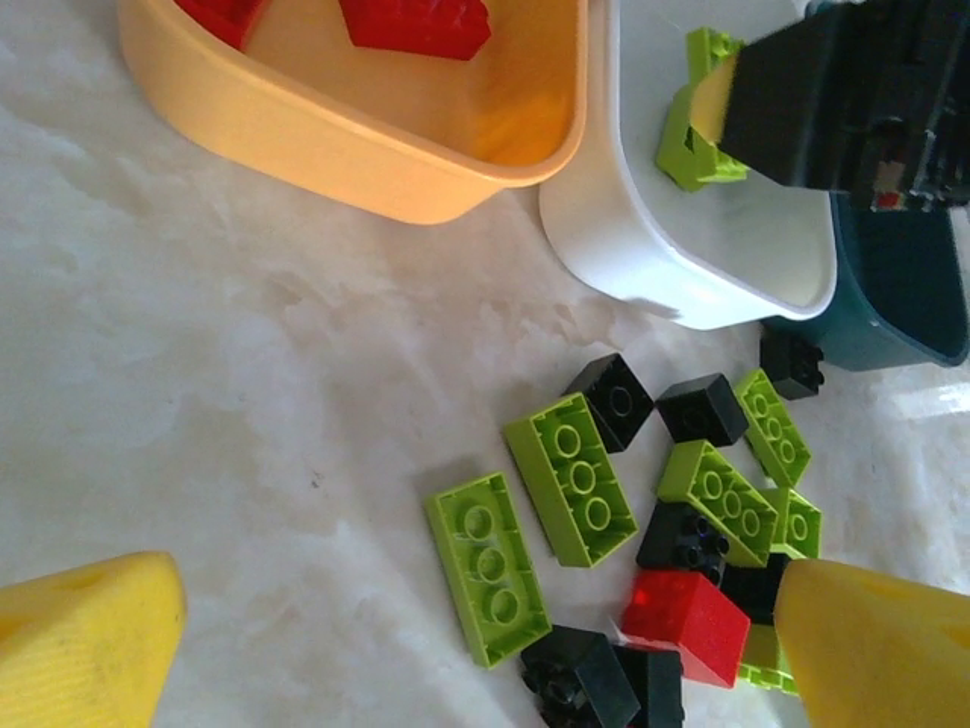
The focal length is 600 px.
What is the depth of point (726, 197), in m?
0.370
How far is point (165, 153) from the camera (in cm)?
20.3
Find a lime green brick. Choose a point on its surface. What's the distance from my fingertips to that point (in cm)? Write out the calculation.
Where the fingertips would meet: pixel (479, 586), depth ≈ 9.4 cm
Lime green brick: pixel (587, 519), depth ≈ 23.7 cm
Ahead = object depth − fingertip depth = 23.7 − 9.4 = 14.3 cm
Right of the fingertips ≈ 4.4 cm
Down from the fingertips ≈ 2.5 cm
Distance = √(ahead² + right² + down²) = √(14.3² + 4.4² + 2.5²) = 15.2 cm
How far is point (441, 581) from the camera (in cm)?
22.1
